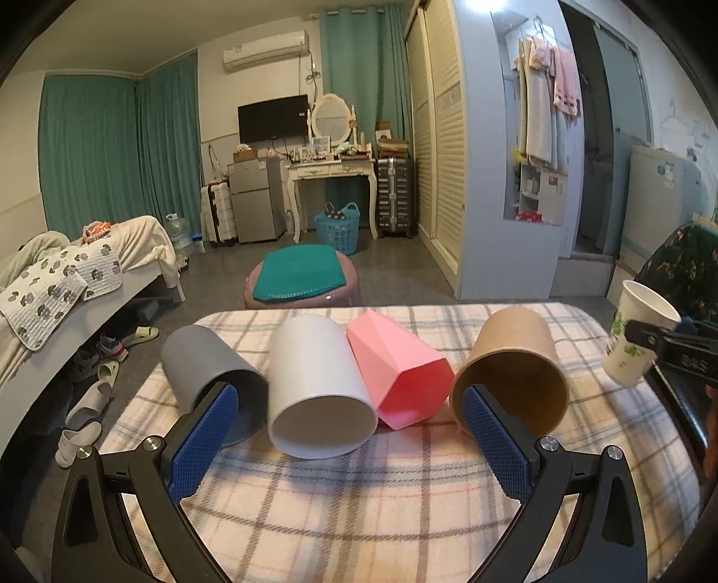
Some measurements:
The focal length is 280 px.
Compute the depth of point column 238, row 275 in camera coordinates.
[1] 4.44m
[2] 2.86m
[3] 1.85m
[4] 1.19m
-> [3]
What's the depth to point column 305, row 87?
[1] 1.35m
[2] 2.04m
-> [2]
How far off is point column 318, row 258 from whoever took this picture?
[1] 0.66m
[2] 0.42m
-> [1]
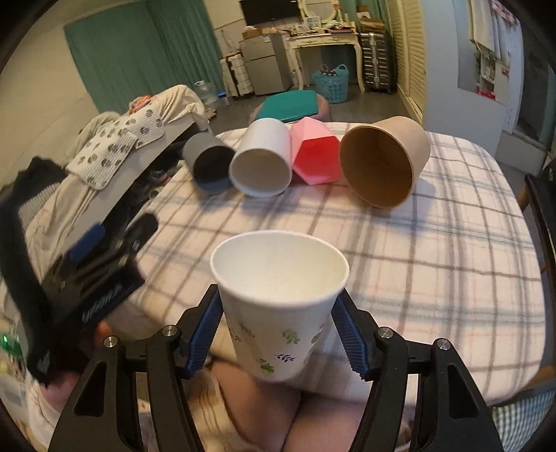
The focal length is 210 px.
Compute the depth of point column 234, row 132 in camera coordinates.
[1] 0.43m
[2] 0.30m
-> [1]
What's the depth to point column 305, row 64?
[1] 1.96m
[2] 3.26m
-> [1]
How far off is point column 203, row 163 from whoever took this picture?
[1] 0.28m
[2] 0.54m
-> [1]
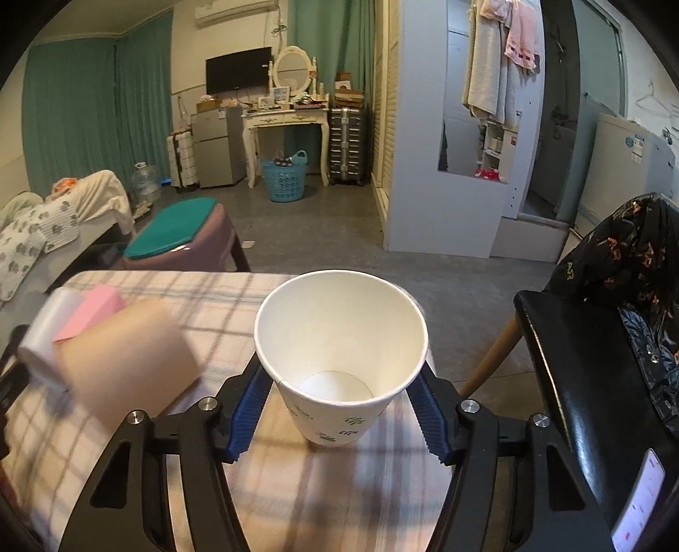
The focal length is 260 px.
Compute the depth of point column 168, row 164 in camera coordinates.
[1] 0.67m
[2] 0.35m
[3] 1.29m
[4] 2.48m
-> [4]
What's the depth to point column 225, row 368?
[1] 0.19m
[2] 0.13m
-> [1]
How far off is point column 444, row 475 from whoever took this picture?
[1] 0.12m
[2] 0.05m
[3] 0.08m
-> [1]
